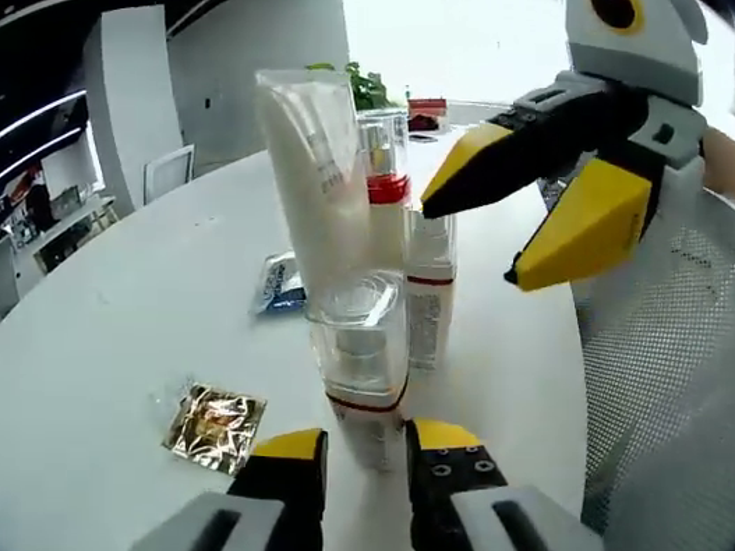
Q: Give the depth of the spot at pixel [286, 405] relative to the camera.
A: 18.4 centimetres
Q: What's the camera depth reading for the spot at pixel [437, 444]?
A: 8.6 centimetres
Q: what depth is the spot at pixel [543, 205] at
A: 44.2 centimetres
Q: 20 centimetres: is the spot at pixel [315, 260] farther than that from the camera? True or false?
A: false
